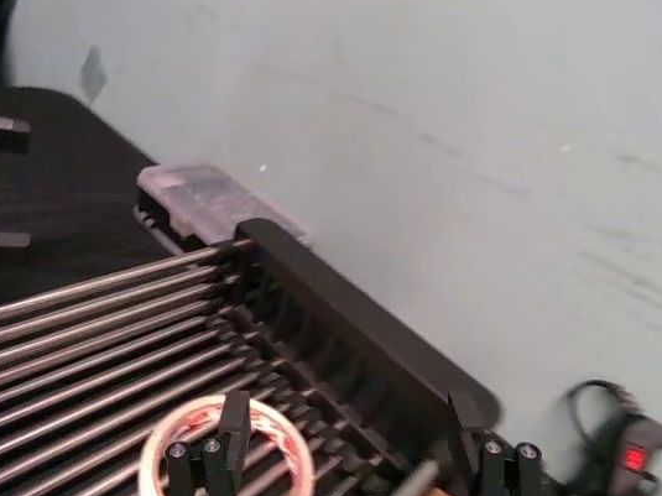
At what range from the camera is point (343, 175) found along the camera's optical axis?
16.34 inches

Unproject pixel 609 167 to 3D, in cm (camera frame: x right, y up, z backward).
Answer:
(16.0, 4.6, -27.8)

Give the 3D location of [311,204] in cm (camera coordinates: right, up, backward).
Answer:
(-1.8, 4.0, -44.8)

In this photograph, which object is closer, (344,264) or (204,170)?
(344,264)

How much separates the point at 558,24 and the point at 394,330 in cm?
20.3

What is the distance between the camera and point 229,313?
1.242 ft

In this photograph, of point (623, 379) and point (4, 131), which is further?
point (623, 379)

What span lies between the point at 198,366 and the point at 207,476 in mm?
196

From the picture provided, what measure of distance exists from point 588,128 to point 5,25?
97.0cm

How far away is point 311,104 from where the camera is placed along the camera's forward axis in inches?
16.61

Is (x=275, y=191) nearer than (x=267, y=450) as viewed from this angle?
No

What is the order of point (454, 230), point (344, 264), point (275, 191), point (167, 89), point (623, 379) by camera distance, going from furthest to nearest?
point (167, 89)
point (275, 191)
point (344, 264)
point (454, 230)
point (623, 379)

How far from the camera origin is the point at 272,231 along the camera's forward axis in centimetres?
35.8

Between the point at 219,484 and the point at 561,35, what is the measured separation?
11.41 inches

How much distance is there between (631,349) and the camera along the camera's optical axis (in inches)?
11.39

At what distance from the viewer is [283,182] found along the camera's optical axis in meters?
0.467

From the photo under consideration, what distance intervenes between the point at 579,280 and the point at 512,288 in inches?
1.75

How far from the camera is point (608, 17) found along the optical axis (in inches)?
10.40

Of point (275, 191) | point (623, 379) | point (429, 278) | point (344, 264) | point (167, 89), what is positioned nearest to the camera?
point (623, 379)

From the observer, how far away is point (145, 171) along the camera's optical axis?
0.468 metres

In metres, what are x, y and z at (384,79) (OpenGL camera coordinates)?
(0.040, 0.126, -0.368)

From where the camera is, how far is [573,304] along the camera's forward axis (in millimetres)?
308

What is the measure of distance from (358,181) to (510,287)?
0.149 meters
